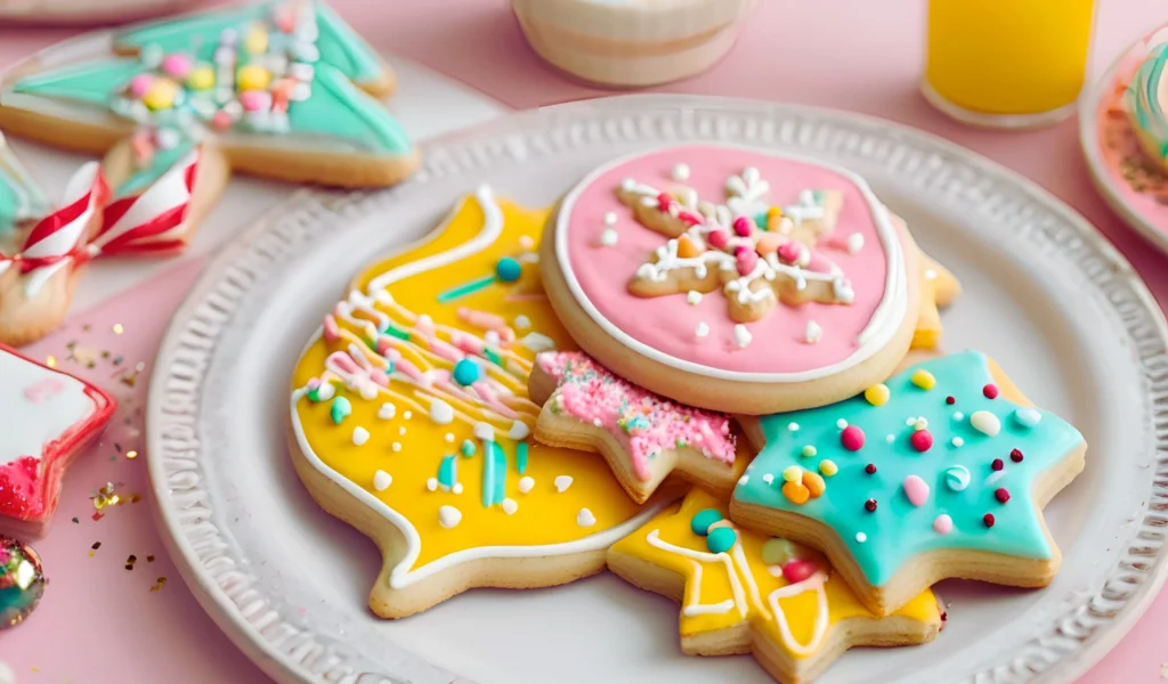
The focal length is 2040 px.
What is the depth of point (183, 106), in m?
0.549
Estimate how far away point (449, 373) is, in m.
0.485
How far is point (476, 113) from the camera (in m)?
0.575
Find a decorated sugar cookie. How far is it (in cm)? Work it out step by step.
Pixel: (452, 422)
Endpoints: (418, 246), (484, 583)
Span in pixels = √((484 - 418)² + (583 - 246)²) = 343 px
True span ≈ 8.0 cm
Depth = focal length × true span / span in pixels = 2040 × 8.0 / 343 = 47.6 cm
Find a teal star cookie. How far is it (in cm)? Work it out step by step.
Pixel: (916, 481)
Endpoints: (737, 488), (1080, 471)
Span in pixels = √((1080 - 737)² + (488 - 471)²) = 343 px
True span ≈ 7.6 cm
Depth = focal length × true span / span in pixels = 2040 × 7.6 / 343 = 45.2 cm
